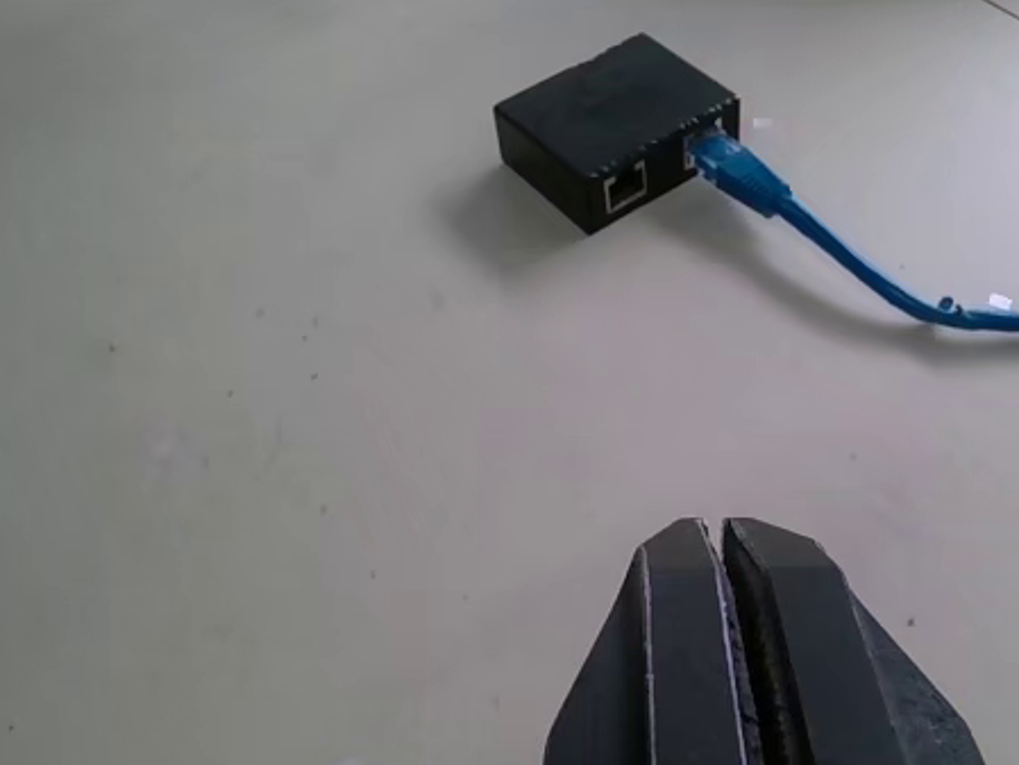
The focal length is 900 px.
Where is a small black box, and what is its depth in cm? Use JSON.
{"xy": [595, 132], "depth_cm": 25.4}
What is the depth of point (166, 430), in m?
0.226
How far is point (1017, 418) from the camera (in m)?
0.213
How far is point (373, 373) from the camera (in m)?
0.233
